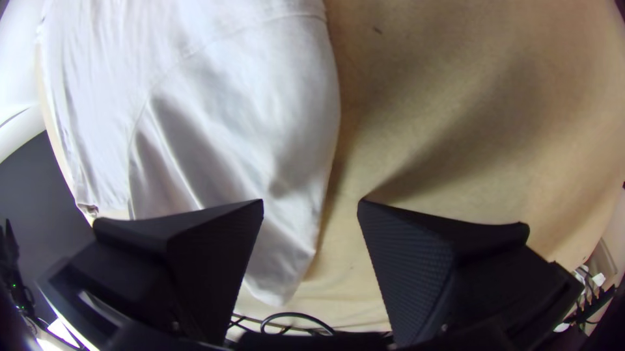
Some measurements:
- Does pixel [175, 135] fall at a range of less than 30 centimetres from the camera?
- yes
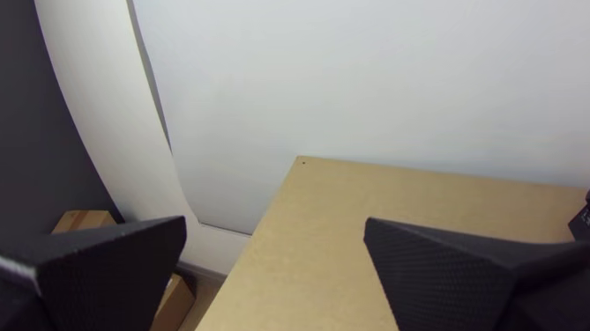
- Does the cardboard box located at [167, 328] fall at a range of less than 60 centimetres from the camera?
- no
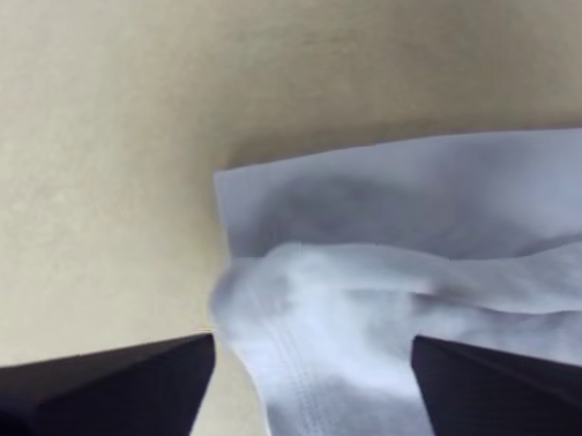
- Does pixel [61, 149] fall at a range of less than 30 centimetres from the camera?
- yes
